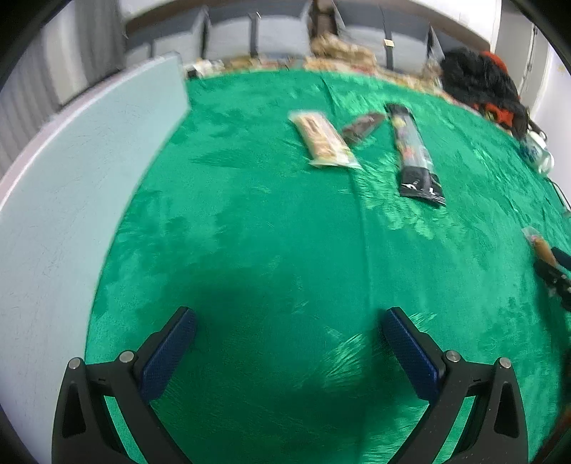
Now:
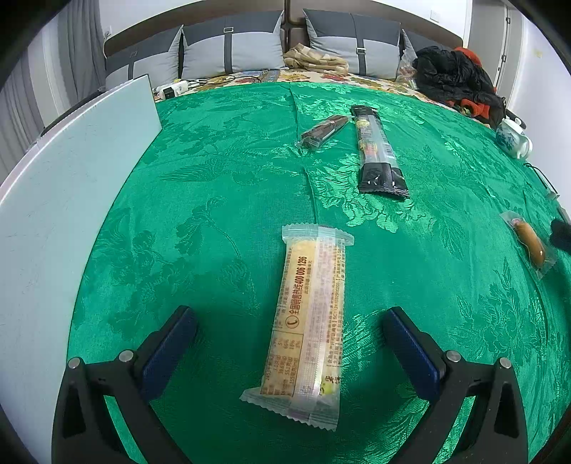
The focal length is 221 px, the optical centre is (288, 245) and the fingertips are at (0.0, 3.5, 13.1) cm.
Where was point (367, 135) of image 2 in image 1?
[405, 137]
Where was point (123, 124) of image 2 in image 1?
[152, 101]
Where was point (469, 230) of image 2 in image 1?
[494, 242]
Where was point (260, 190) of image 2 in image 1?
[302, 183]
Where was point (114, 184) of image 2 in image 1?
[140, 164]
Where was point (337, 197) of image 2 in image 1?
[378, 198]
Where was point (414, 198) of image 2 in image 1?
[448, 206]
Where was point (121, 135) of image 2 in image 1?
[150, 113]
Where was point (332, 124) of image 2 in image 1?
[371, 121]
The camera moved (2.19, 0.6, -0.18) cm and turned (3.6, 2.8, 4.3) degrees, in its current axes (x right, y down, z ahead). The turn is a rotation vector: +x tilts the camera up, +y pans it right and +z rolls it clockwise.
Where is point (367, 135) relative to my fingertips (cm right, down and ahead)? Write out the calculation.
Match in image 1: (405, 137)
Lens distortion: too large to triangulate
Depth by eye ≈ 21.3 cm
Right of the camera ≈ 8.9 cm
Down from the camera ≈ -12.3 cm
Offset = (right, down, depth) - fingertips = (8.9, -12.3, 21.3) - (0.0, 3.5, 13.1) = (8.9, -15.8, 8.2) cm
Between the fingers? no
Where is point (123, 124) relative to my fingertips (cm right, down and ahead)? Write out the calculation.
Match in image 1: (152, 101)
Lens distortion: too large to triangulate
Depth by eye ≈ 16.8 cm
Right of the camera ≈ -18.8 cm
Down from the camera ≈ -13.8 cm
Offset = (right, down, depth) - fingertips = (-18.8, -13.8, 16.8) - (0.0, 3.5, 13.1) = (-18.8, -17.3, 3.7) cm
Between the fingers? no
